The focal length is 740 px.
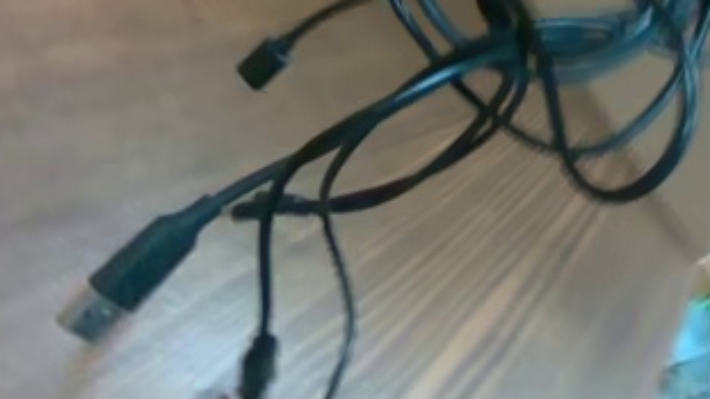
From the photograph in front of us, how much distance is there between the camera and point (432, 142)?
54.8 centimetres

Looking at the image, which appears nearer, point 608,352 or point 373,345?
point 373,345

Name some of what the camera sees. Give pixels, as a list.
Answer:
- loose USB plug (124, 277)

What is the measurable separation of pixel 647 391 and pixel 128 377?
441 mm

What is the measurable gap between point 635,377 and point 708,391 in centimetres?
210.6

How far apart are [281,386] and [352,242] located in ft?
0.352

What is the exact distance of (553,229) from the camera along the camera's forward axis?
608 mm

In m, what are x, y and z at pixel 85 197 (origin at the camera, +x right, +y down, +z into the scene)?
(-0.114, -0.001, 0.345)

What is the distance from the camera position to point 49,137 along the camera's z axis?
348 mm

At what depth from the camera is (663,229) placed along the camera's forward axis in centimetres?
77.8

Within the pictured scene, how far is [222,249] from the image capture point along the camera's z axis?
378 millimetres

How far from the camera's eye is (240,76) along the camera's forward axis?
1.462 feet

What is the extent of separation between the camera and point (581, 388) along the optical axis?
1.728 ft

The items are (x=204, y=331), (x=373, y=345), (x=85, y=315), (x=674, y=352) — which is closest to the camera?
(x=85, y=315)

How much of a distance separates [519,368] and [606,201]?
0.273m

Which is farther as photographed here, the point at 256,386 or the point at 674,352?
the point at 674,352

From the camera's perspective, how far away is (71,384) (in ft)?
0.996

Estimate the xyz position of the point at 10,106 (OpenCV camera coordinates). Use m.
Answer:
(-0.143, -0.039, 0.343)
